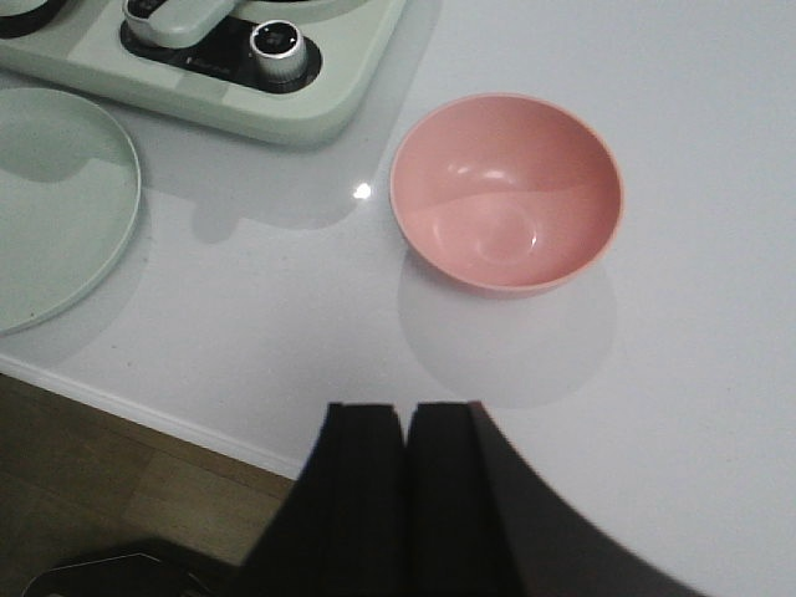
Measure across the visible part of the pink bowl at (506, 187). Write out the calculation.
Actual size ≈ 13.4 cm
Opposite edges: (403, 141), (608, 244)
Size in the image = sqrt((608 - 403)^2 + (244 - 141)^2) = 229 px
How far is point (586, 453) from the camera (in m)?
0.349
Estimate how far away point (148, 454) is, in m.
1.107
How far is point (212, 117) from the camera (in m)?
0.390
